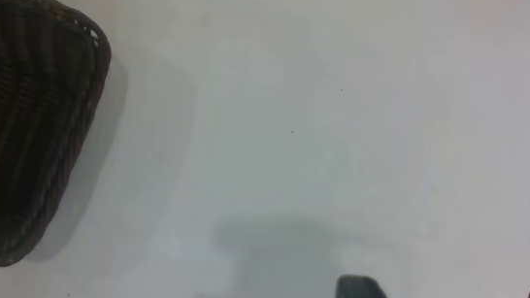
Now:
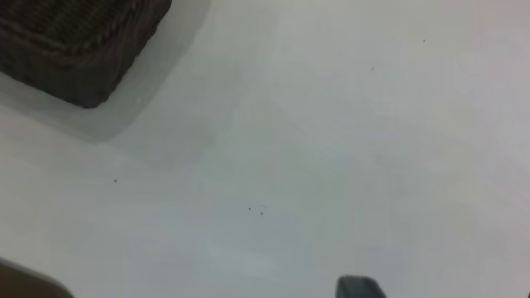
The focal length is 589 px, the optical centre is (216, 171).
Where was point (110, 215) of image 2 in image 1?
out of view
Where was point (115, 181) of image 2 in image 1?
[70, 294]
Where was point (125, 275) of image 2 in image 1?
out of view
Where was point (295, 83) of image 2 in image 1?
[220, 162]
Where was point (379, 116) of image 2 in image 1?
[300, 185]
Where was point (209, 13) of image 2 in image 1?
[128, 94]
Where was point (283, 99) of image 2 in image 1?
[211, 181]
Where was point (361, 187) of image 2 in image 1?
[288, 262]
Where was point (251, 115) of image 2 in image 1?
[183, 204]
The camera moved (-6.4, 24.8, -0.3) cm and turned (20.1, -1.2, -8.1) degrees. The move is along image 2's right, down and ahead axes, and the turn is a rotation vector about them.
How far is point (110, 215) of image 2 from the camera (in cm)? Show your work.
Same point in image 1: out of view, so can't triangulate
Estimated depth ≈ 43.6 cm
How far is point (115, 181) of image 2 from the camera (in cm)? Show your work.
Same point in image 1: (70, 294)
Lens distortion: small
With the camera's turn undone = (70, 294) rotated by (-20.1, 1.2, 8.1) degrees = (29, 509)
Parallax in y = 509 - 181 = 328 px
Pixels from centre = 509 - 171 = 338 px
Depth = (focal length × move down - pixels from centre × move ahead) / parallax = (589 × 24.8 - 338 × (-0.3)) / 328 = (14607.2 - (-101.4)) / 328 = 14708.6 / 328 = 44.8 cm
